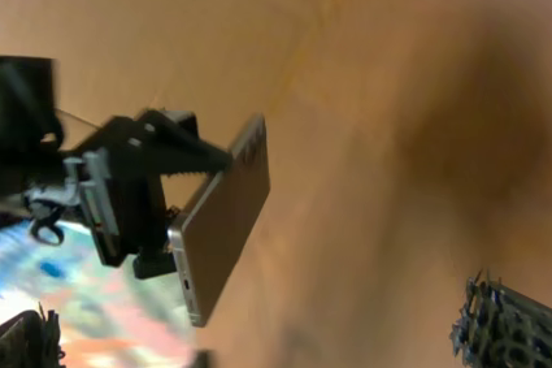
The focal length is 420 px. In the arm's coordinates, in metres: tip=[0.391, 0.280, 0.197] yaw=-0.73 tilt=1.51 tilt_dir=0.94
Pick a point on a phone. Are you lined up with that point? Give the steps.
Phone: at (221, 225)
Going straight down, the gripper lands: below the image
Offset right in the image ≈ -0.082 m
Offset up in the image ≈ 0.150 m
Image right, in the arm's axes = (cos(yaw), sin(yaw)) = (cos(-0.73), sin(-0.73)) = (0.745, -0.667)
Image up, in the arm's axes = (-sin(yaw), cos(yaw)) = (0.667, 0.745)
Move = offset right · image right + offset up · image up = -0.082 · (0.745, -0.667) + 0.150 · (0.667, 0.745) = (0.039, 0.166) m
Goal = tip + move = (0.391, 0.280) + (0.039, 0.166) = (0.430, 0.446) m
Length of the move = √(0.039² + 0.166²) = 0.171 m
Lined up (within 0.02 m)? 0.171 ≥ 0.02, so no
